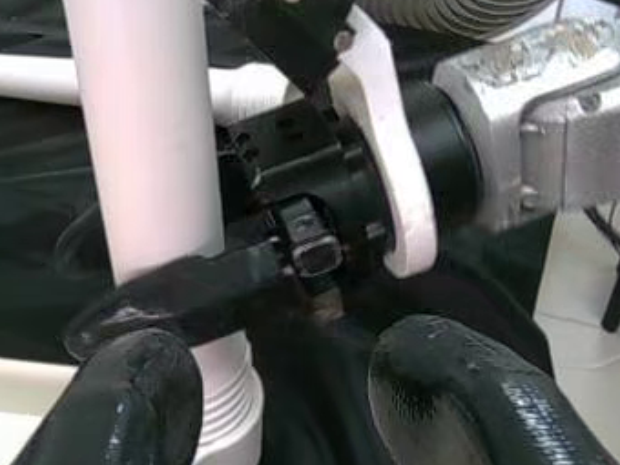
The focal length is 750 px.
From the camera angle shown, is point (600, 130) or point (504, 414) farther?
point (600, 130)

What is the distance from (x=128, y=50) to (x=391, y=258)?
93 mm

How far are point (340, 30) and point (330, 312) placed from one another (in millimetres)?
79

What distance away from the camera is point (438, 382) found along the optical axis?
0.265 ft

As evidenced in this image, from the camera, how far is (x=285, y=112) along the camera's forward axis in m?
0.227

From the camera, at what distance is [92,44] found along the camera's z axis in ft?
0.589

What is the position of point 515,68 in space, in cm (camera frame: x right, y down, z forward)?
(5.8, -4.6, 22.5)

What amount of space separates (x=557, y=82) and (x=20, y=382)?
0.201 metres

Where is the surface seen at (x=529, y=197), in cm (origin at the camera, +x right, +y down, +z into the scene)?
(6.5, -1.0, 23.3)

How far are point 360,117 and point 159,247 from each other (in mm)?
66

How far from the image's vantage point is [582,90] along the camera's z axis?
22.2 centimetres

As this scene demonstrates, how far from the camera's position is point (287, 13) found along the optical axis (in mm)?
196

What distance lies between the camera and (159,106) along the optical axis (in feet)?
0.605

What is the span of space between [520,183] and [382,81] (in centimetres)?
5.6

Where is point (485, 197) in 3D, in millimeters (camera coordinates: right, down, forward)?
(52, -10, 232)

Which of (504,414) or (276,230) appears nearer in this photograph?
(504,414)

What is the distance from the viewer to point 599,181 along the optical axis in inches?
8.98

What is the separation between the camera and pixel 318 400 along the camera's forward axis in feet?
0.948

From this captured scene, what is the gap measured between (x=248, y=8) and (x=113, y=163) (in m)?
0.052

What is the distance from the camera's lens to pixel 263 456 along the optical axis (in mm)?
267

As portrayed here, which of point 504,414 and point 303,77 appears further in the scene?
point 303,77
